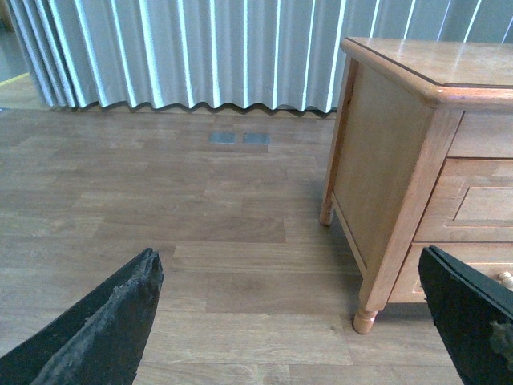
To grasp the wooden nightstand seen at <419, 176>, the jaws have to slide right.
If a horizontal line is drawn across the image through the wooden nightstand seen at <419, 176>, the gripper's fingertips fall below it.
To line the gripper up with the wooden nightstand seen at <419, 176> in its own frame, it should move 221 mm to the right and 134 mm down.
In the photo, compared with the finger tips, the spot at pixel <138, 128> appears higher.
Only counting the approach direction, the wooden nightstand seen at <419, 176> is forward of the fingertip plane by 324 mm.
